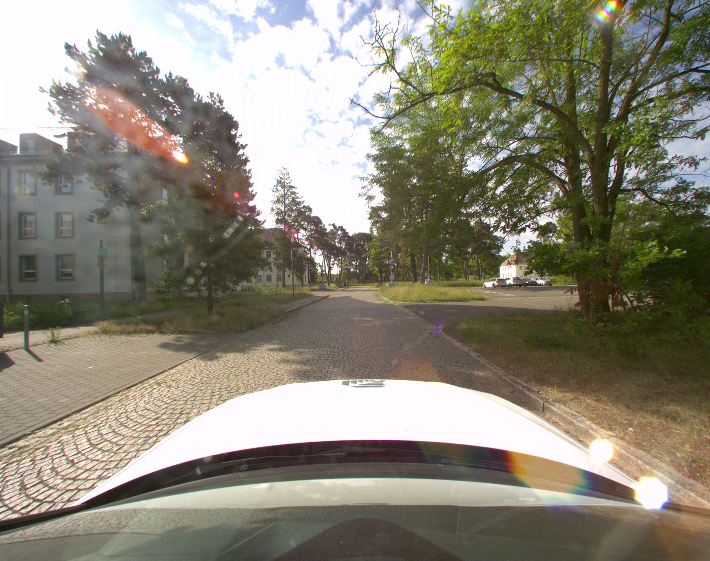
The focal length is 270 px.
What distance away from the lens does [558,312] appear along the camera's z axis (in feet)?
29.0

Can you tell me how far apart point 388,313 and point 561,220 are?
289 inches

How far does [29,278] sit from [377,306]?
28866 millimetres

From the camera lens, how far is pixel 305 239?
53.1 metres

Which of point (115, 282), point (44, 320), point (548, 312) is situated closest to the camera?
point (548, 312)

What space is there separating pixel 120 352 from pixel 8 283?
27416 mm

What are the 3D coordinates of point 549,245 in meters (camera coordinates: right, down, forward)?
(3.32, -0.57, 4.65)

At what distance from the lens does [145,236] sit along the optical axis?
76.4ft

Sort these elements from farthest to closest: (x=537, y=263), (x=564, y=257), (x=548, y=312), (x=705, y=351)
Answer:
(x=548, y=312), (x=705, y=351), (x=537, y=263), (x=564, y=257)

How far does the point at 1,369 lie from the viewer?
5220mm

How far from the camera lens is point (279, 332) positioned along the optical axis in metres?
8.44

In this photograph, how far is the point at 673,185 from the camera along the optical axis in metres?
6.54

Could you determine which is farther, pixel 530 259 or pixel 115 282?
pixel 115 282

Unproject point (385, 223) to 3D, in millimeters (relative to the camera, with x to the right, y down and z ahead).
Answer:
(927, -2030, 9783)

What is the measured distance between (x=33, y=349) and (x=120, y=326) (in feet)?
8.31

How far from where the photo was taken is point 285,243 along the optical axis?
53.4 meters

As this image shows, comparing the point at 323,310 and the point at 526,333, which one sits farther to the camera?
the point at 323,310

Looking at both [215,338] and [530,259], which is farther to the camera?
[215,338]

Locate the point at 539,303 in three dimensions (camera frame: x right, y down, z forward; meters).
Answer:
(9.88, 1.35, 14.63)

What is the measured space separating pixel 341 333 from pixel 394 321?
2.88 metres

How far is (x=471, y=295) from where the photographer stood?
19.2m

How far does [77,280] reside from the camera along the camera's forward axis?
71.0ft

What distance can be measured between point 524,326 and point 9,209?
36606 mm
